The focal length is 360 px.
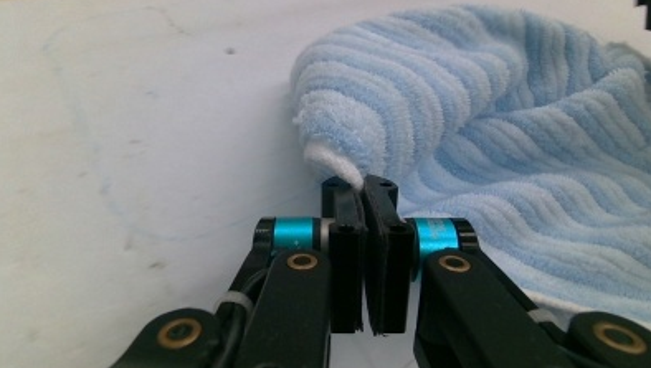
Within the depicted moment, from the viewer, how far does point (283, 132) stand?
0.186 meters

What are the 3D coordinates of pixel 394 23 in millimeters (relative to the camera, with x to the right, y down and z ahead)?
(35, -81, 182)

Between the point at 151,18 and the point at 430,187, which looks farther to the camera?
the point at 151,18

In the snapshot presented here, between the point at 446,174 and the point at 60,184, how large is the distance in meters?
0.173

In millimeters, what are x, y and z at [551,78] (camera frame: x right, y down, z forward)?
(121, -57, 194)

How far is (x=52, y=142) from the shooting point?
157 mm

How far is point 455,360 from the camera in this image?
2.72 inches

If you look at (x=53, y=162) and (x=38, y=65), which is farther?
(x=38, y=65)

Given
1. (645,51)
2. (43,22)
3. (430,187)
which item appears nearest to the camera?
(430,187)

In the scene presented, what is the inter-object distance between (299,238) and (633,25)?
45.2 cm

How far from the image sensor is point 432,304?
0.226ft

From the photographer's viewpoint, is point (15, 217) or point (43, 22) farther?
point (43, 22)

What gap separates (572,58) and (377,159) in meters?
0.141

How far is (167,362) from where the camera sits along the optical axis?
0.050 meters

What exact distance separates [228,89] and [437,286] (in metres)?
0.168

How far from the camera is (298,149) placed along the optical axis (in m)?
0.181

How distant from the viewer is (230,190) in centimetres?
15.8

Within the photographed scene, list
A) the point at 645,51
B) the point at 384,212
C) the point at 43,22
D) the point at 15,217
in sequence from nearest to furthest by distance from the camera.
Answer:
the point at 384,212 < the point at 15,217 < the point at 43,22 < the point at 645,51

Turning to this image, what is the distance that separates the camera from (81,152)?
0.157 meters

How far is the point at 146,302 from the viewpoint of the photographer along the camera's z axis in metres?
0.123

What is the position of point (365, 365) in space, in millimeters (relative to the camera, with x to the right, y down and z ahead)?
(14, 63, 124)

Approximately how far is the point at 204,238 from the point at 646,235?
0.198 m

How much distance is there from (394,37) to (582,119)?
10.7 cm
